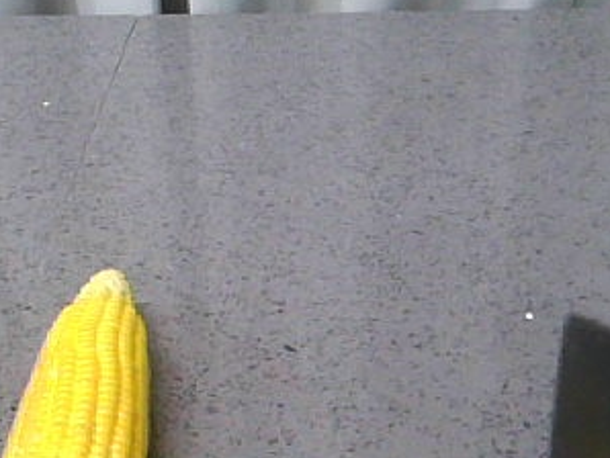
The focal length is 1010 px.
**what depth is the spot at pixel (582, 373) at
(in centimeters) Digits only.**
11.4

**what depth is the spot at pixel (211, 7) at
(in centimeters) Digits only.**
75.1

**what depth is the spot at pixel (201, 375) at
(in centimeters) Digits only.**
42.7

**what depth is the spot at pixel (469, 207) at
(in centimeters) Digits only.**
53.0

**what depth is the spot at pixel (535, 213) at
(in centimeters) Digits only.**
52.7

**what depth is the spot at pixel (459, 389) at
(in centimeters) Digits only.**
42.4

